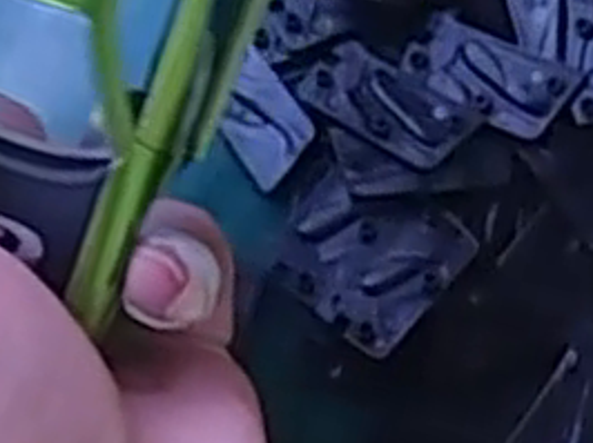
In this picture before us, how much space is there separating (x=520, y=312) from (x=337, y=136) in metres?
0.050

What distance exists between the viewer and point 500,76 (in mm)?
292

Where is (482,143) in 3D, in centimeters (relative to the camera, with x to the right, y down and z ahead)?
(3.7, -1.5, 29.1)

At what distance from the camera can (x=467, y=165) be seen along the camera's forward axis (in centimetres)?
29.0

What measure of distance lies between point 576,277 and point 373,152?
47 millimetres

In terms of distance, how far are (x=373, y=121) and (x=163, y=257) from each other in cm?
9.7

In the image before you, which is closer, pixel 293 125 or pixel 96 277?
pixel 96 277

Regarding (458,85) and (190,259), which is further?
(458,85)

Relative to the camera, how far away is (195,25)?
195 millimetres

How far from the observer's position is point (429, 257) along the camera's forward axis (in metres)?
0.287

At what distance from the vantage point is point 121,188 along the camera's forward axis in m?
0.202

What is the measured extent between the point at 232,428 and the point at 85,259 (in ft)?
0.115

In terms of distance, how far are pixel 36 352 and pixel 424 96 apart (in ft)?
0.414

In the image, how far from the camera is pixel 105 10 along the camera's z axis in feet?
0.615

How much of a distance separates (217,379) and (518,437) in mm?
80

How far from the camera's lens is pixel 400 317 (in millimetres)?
281

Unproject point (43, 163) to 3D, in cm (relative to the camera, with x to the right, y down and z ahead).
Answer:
(-3.4, -0.8, 20.2)

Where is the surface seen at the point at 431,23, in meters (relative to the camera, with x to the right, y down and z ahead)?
(0.027, -0.040, 0.299)

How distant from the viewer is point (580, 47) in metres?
0.290

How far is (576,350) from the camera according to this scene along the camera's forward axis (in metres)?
0.284
